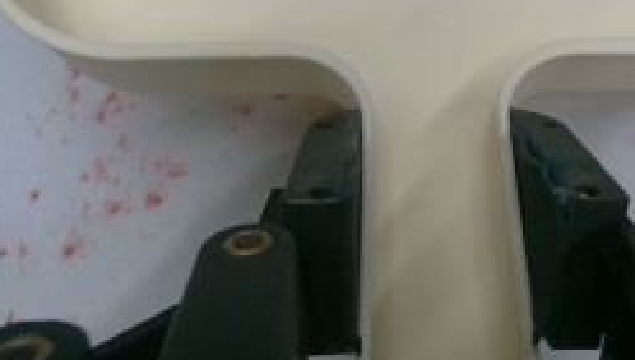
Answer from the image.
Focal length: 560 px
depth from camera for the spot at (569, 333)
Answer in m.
Around 0.070 m

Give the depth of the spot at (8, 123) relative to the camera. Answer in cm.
Around 15.7 cm

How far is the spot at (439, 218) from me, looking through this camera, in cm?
Around 9.6 cm

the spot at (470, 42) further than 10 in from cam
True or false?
False

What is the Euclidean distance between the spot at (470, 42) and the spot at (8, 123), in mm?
Around 121 mm

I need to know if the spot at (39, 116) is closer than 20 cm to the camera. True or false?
True

